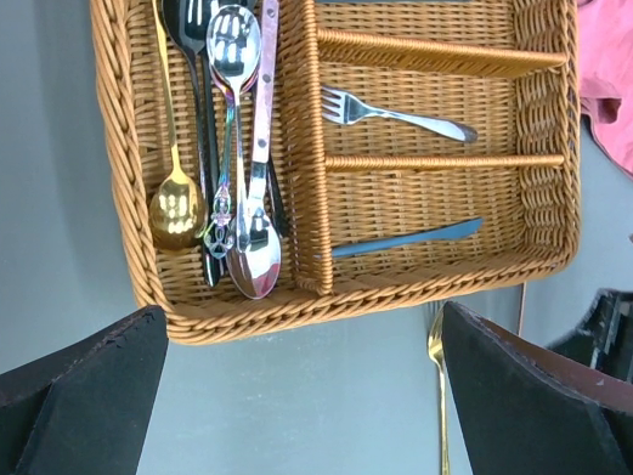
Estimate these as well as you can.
Tell me the distance between the camera and the spot at pixel (x=335, y=63). Answer in cm.
About 37.9 cm.
For my depth test, please say which of the spot at pixel (x=499, y=456) and the silver fork seen at (x=396, y=113) is the farther object.
The silver fork seen at (x=396, y=113).
Say the depth of the tan wicker tray seen at (x=123, y=180). Answer in cm.
About 25.4 cm.
Give the depth of the spot at pixel (x=518, y=270) relative to the camera. Answer in cm.
About 41.1 cm.
The spot at pixel (x=588, y=214) is how far from the camera? Answer in cm.
About 55.3 cm.
Estimate the distance between the camera and the spot at pixel (x=294, y=433). Answer in cm.
About 37.8 cm.
Please determine how far apart the silver fork seen at (x=396, y=113) and the tan wicker tray seen at (x=123, y=180) are. Answer in cm.
About 23.7 cm.
